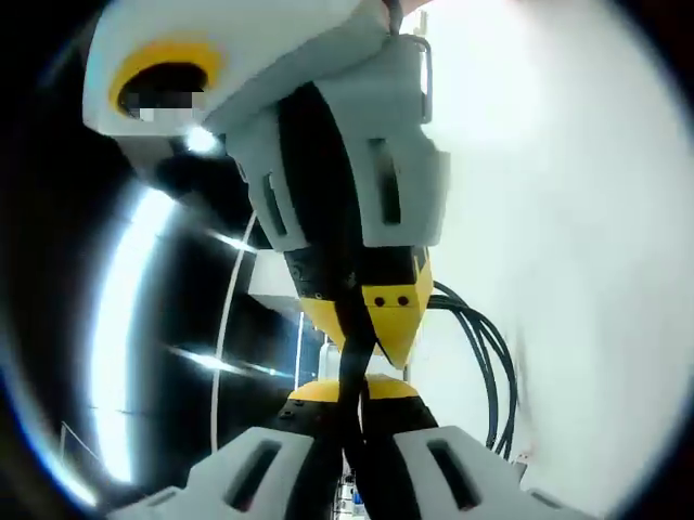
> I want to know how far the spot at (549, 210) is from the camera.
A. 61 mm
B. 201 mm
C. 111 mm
C. 111 mm
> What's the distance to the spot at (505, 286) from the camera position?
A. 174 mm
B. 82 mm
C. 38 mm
A. 174 mm
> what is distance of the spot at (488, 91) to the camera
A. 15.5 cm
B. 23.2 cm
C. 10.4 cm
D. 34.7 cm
A. 15.5 cm
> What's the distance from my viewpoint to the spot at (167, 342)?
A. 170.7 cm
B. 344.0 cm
A. 170.7 cm
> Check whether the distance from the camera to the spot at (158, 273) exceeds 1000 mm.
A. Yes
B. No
A. Yes
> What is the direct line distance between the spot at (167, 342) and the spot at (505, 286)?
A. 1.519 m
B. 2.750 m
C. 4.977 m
B. 2.750 m
